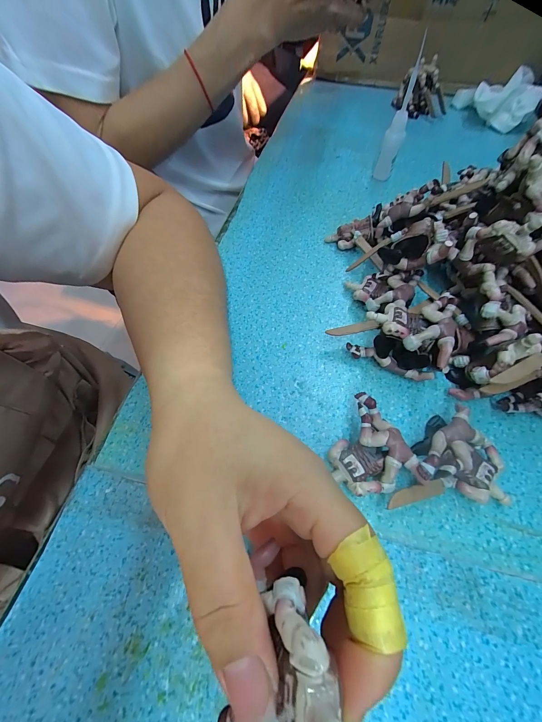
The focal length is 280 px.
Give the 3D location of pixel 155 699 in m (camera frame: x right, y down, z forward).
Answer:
(-0.057, 0.168, 0.138)

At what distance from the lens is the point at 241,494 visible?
10.3 cm

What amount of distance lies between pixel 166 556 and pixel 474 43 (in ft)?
2.324

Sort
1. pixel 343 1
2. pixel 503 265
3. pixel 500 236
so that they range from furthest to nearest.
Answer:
1. pixel 343 1
2. pixel 503 265
3. pixel 500 236

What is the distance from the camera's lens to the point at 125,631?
0.489ft

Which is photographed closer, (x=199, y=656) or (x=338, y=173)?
(x=199, y=656)

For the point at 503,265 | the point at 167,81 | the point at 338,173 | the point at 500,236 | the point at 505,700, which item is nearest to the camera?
the point at 505,700

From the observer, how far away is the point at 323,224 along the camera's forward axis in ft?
1.030

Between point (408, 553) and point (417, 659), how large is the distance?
0.046 meters

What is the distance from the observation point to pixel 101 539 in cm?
17.1

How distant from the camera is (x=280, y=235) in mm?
309

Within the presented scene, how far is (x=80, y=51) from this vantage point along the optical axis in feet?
0.805

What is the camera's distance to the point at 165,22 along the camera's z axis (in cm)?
27.6

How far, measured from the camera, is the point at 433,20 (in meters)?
0.399

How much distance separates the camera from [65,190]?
17.0 centimetres

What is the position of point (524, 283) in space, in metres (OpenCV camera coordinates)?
(0.201, -0.061, 0.219)

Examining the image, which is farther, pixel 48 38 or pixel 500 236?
pixel 48 38

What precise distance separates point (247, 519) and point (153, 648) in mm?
113

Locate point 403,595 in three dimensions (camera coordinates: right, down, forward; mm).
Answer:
(75, 132, 156)

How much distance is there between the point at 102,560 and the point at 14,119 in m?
0.247

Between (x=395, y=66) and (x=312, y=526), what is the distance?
679 mm

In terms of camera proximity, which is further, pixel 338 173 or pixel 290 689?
pixel 338 173

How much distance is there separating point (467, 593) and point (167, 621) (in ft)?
0.548
